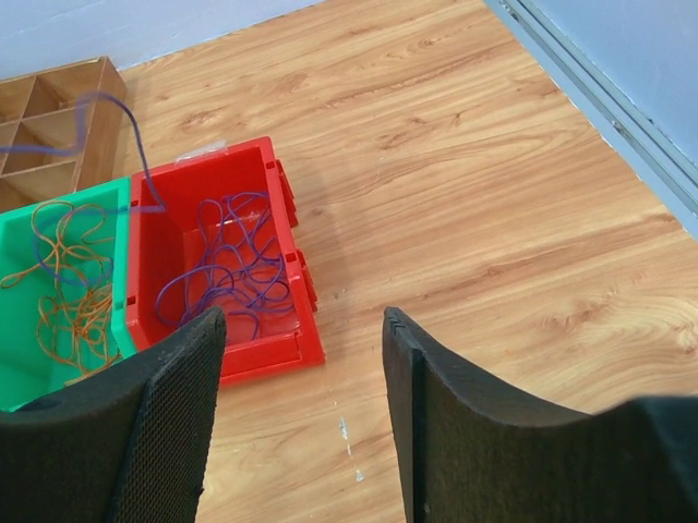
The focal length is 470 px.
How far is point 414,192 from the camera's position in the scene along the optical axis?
1.389 ft

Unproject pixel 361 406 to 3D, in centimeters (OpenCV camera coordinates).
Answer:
(0.9, 10.3, 33.2)

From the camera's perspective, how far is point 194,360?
110 millimetres

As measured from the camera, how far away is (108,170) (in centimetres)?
49.2

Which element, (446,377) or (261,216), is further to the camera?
(261,216)

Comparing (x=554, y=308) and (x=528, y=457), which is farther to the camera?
(x=554, y=308)

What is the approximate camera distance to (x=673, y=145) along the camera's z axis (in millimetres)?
452

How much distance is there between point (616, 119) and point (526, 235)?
17.9 centimetres

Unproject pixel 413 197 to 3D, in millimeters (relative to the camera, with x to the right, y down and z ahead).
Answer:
(57, -57, 421)

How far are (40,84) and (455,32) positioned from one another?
493mm

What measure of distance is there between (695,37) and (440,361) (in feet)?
1.493

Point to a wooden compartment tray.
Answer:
[8, 119]

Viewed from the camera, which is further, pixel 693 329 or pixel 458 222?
pixel 458 222

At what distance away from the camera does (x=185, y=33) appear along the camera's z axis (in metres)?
0.588

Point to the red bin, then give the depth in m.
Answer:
(269, 353), 0.321 m

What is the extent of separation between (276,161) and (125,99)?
322mm

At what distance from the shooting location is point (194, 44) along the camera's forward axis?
60.3 cm

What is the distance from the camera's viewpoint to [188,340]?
4.31 inches

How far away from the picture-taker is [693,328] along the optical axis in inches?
12.93
